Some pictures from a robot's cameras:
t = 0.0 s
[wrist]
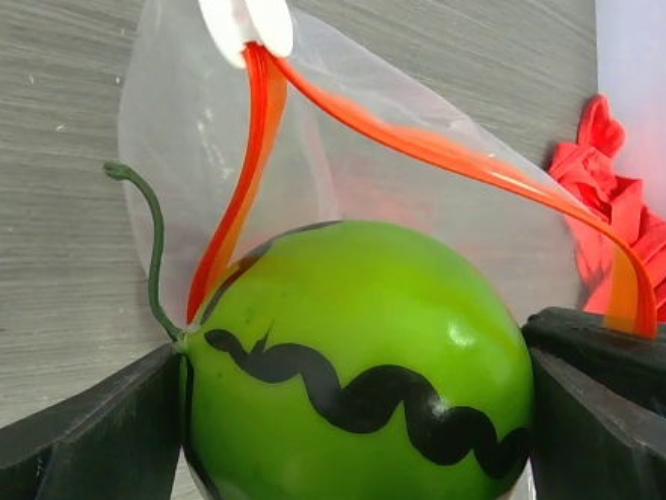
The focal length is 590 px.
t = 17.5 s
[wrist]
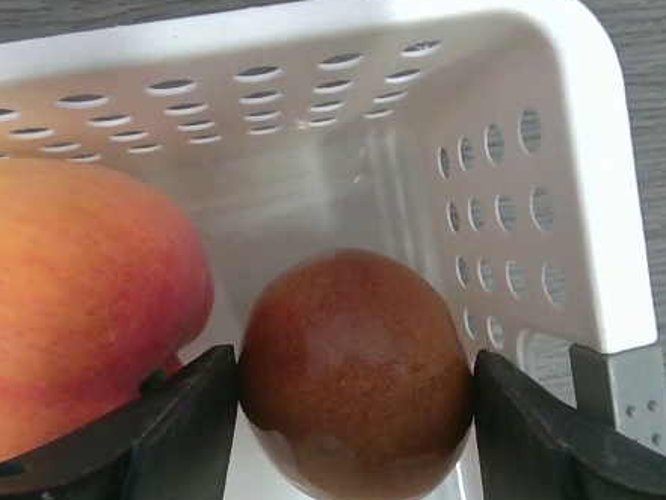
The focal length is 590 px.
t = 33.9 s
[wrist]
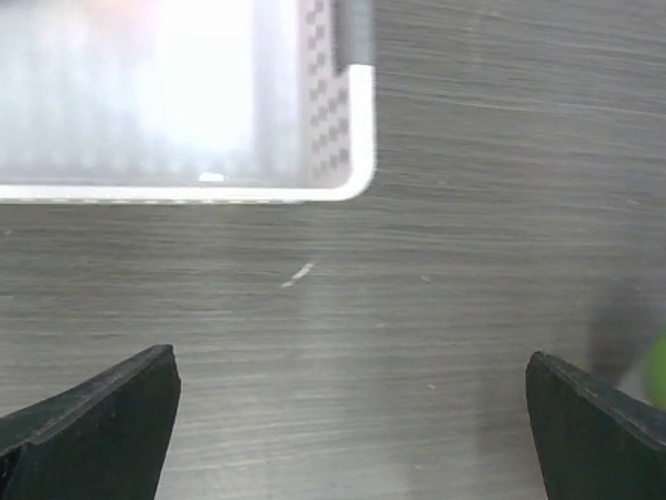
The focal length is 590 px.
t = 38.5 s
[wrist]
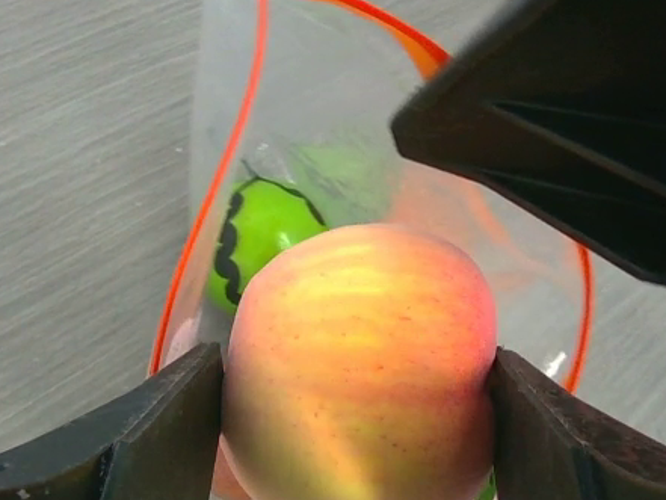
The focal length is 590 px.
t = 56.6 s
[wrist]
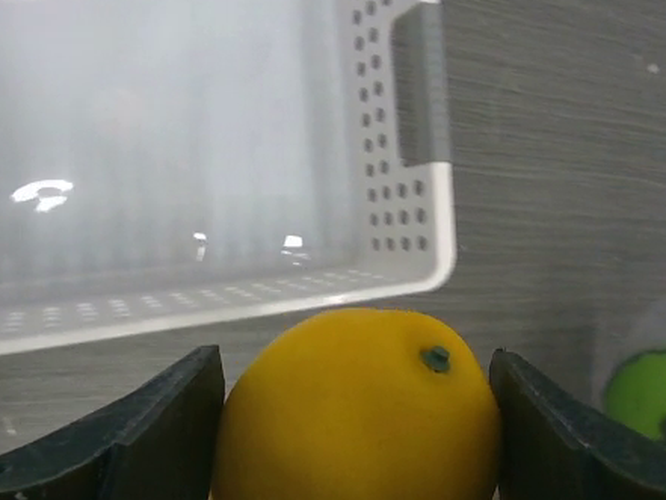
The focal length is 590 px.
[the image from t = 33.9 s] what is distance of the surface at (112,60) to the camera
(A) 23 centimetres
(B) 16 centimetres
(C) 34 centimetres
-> C
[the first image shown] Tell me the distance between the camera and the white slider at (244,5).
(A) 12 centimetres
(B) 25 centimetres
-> A
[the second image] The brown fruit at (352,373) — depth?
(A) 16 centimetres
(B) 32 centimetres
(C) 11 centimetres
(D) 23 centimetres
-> C
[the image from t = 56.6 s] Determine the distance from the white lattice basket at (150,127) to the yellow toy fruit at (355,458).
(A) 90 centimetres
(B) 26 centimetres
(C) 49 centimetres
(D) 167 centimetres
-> B
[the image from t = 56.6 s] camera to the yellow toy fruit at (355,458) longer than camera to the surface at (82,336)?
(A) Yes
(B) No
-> B
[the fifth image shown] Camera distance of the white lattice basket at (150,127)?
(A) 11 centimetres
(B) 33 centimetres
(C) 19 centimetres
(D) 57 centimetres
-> B
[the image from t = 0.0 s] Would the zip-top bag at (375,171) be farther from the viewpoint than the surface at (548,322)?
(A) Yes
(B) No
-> A
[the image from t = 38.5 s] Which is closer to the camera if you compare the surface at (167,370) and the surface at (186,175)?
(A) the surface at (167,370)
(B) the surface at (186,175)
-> A
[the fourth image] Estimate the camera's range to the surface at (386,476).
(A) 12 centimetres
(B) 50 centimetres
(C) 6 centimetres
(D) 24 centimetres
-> A
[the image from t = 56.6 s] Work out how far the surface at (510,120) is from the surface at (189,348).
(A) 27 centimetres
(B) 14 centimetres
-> A
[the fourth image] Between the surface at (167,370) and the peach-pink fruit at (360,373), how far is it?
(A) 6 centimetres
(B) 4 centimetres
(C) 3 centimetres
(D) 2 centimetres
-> B
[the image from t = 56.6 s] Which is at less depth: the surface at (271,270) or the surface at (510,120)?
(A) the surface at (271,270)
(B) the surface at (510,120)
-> A
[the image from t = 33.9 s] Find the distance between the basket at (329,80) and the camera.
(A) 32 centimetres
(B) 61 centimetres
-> A
